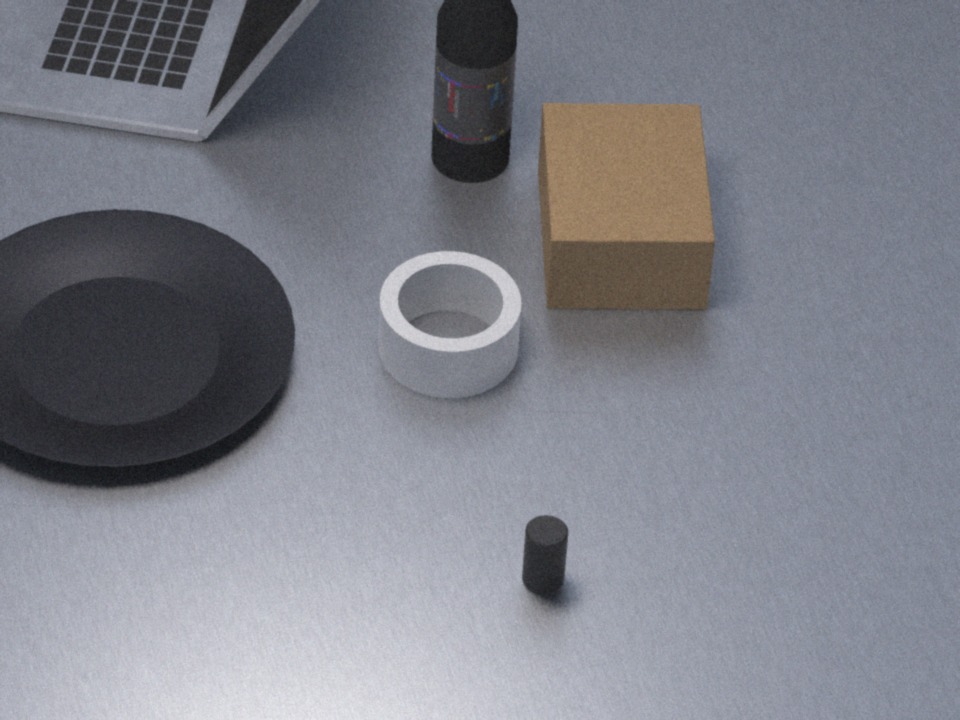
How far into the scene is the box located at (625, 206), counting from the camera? around 2.73 m
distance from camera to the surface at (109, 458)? around 2.60 m
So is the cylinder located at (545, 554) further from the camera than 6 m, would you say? no
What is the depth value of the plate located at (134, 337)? around 2.71 m
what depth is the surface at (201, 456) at around 2.63 m
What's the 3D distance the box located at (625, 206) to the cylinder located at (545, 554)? around 0.32 m
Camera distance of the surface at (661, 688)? around 2.50 m
